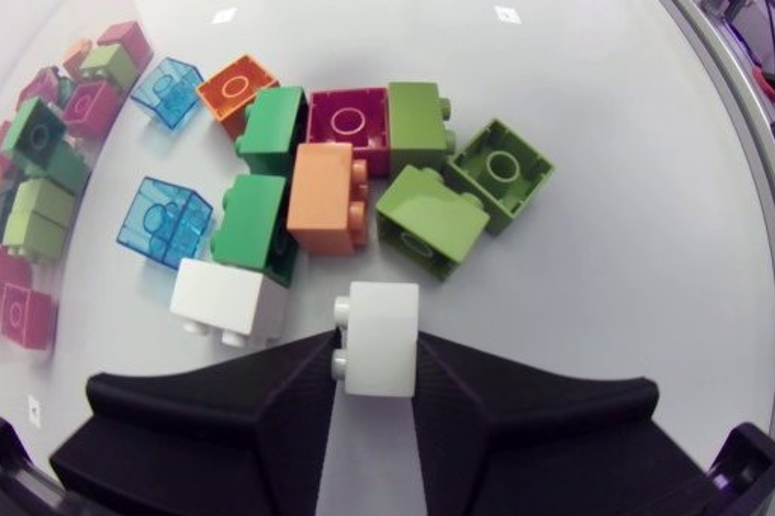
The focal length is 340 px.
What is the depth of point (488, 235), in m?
0.13
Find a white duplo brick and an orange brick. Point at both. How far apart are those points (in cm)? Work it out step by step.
White duplo brick: at (385, 321), depth ≈ 9.2 cm
Orange brick: at (326, 197), depth ≈ 10.7 cm
Gap in the image plane ≈ 4.0 cm
Depth gap = 10.7 - 9.2 = 1.5 cm
Straight-line distance = √(gap in the image plane² + depth gap²) = √(4.0² + 1.5²) = 4.3 cm
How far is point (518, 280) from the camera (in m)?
0.13
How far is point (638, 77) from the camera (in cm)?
16.1
